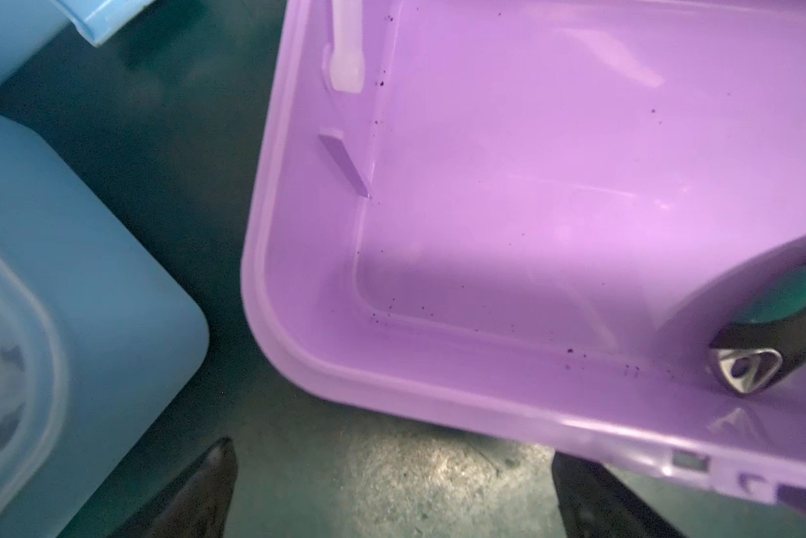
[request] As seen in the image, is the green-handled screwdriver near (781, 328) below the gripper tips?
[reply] No
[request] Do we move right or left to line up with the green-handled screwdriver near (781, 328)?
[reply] Right
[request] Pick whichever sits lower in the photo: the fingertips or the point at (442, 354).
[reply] The fingertips
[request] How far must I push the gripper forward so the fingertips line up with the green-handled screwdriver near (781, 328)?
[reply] Approx. 0.030 m
